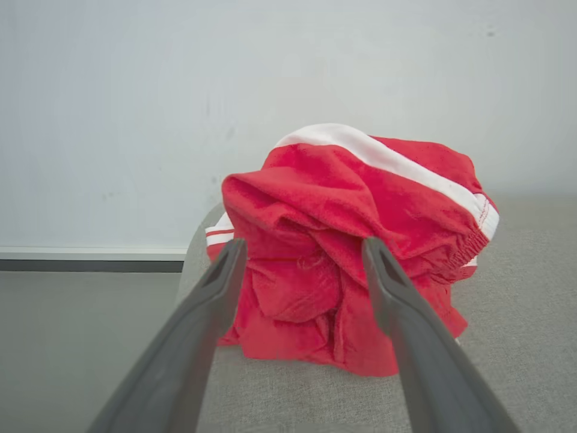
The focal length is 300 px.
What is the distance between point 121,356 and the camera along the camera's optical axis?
1.704 feet

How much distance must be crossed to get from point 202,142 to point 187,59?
0.396ft

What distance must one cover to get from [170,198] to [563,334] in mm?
594

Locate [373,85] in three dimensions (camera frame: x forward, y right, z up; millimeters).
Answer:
(439, 127, 196)

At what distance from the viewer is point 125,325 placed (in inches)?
22.09

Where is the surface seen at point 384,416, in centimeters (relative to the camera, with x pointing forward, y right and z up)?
(16.8, 6.1, -12.7)

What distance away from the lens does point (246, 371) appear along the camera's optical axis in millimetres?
203

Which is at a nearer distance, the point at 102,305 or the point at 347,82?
the point at 347,82

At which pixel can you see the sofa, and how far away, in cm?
(561, 313), 22.1 cm

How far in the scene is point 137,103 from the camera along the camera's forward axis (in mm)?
466

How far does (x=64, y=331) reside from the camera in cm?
54.4

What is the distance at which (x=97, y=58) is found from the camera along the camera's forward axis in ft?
1.401

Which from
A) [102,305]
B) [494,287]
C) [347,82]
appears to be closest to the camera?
[494,287]

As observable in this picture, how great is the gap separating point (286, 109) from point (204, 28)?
14.7 centimetres

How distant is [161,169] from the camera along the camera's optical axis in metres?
0.537

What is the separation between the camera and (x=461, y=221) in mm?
158

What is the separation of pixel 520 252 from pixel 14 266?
90.2cm

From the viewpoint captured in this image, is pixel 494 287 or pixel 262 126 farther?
pixel 262 126
